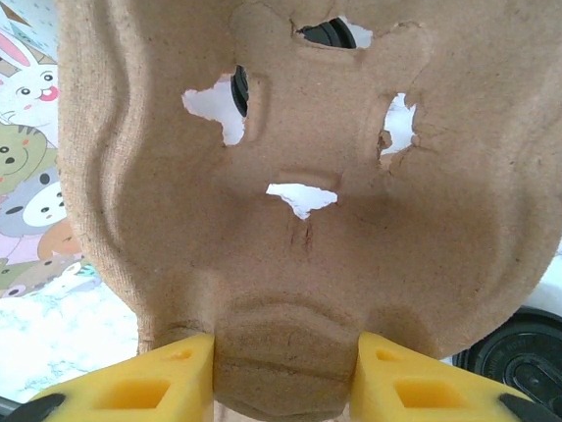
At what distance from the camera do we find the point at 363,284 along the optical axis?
95mm

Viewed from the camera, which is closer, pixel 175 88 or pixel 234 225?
pixel 175 88

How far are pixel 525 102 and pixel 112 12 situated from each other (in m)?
0.080

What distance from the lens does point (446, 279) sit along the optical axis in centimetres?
9.2

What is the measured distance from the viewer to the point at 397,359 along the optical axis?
78 millimetres

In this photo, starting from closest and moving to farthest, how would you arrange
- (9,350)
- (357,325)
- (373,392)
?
(373,392) < (357,325) < (9,350)

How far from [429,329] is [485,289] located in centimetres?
1.5

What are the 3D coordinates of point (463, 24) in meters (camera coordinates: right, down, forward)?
(0.037, -0.038, 0.077)

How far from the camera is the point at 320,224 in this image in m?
0.108

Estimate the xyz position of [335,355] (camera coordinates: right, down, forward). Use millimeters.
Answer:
(12, 32, 86)

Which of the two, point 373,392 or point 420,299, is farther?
point 420,299

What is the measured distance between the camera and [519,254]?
0.084 meters

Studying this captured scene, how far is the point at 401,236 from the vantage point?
4.04 inches

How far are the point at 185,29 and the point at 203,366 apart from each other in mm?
69

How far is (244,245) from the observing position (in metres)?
0.100

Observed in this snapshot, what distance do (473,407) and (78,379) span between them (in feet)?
0.221

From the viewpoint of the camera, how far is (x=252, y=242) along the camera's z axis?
0.330 feet
